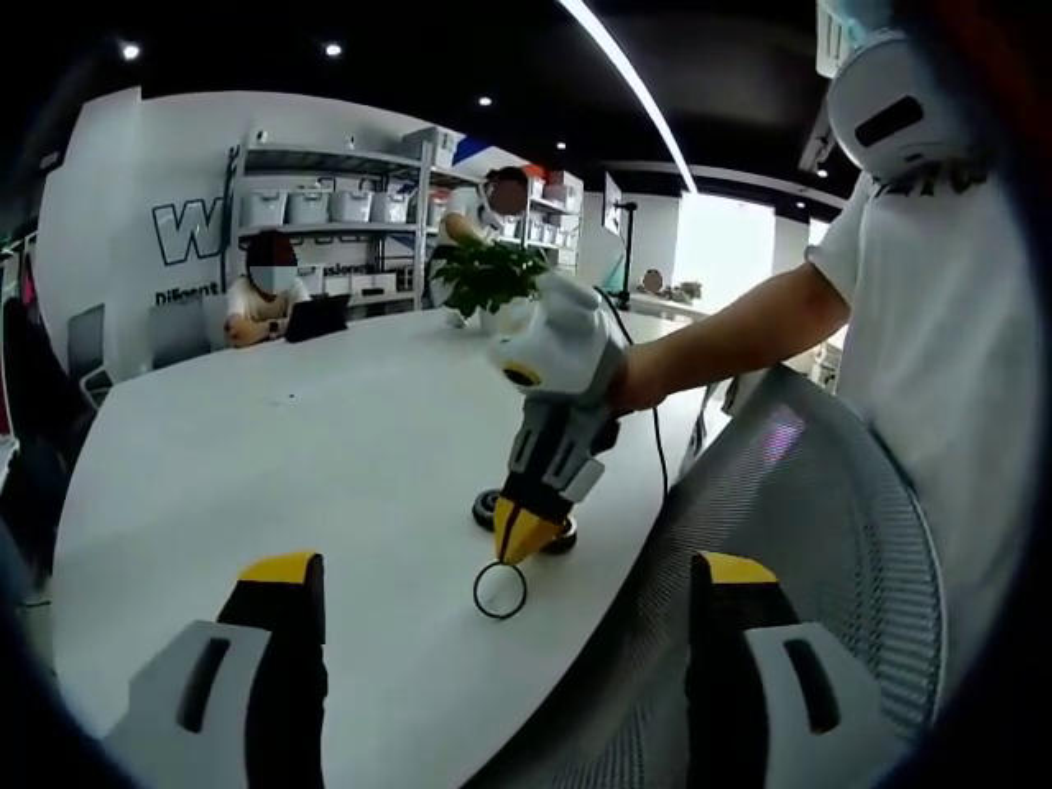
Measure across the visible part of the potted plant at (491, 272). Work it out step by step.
Physical size ~ 26.3 cm
Opposite edges: (455, 309), (518, 246)
Size in pixels = sqrt((518 - 455)**2 + (309 - 246)**2) = 89 px
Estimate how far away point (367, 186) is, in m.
2.450
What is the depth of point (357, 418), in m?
0.484
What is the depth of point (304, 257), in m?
2.231
